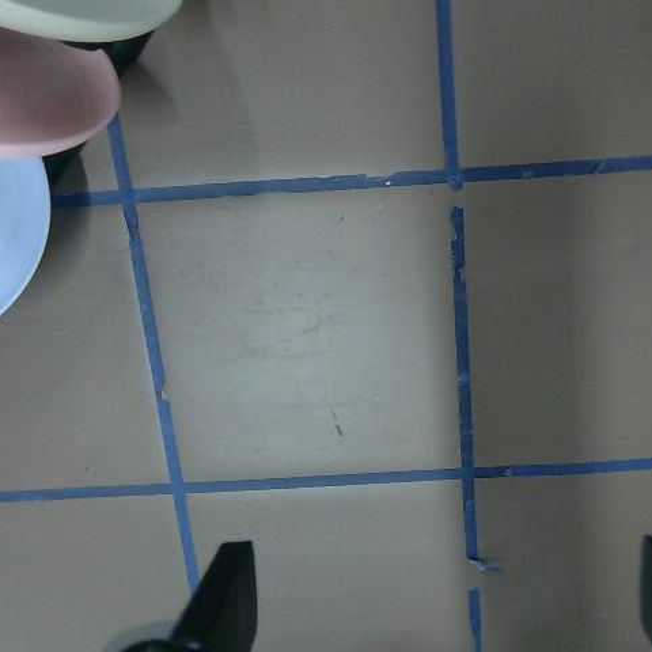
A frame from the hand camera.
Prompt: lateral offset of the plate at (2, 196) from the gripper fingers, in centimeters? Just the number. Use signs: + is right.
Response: -28.6

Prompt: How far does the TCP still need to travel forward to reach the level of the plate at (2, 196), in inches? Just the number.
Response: 11.4

